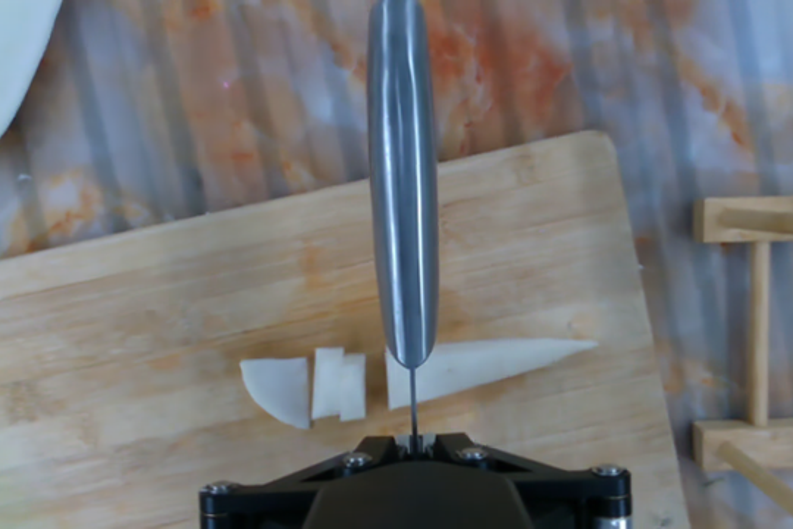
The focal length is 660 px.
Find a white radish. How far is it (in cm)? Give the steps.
Pixel: (273, 376)
Edge pixels: (274, 358), (276, 417)
Span in the image = sqrt((276 - 274)^2 + (417 - 358)^2) = 59 px
True span ≈ 2.8 cm
Distance from the camera = focal length * true span / span in the image = 660 * 2.8 / 59 = 31.3 cm
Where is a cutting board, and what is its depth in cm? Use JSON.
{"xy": [107, 328], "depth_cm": 32.0}
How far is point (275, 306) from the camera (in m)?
0.32
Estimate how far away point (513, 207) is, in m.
0.32
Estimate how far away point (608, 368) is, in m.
0.32
